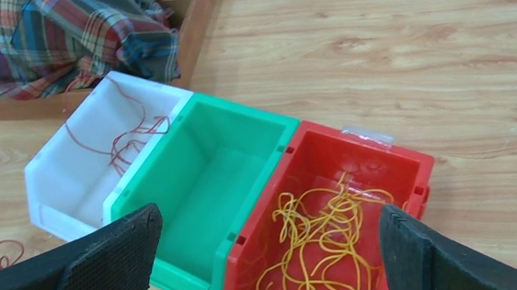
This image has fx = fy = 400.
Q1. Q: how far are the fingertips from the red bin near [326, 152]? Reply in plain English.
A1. The red bin near [326, 152] is located 22.3 cm from the end effector's fingertips.

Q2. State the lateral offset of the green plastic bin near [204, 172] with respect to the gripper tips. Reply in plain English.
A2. The left/right displacement of the green plastic bin near [204, 172] relative to the tool tip is 8.5 cm to the left.

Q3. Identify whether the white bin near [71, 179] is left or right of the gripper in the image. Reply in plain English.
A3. To grasp the white bin near [71, 179], the jaws have to slide left.

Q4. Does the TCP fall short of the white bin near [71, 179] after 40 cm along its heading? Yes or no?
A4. no

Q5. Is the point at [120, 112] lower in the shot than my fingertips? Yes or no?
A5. No.

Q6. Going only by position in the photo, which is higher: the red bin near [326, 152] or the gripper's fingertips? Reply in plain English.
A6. The red bin near [326, 152] is higher in the photo.

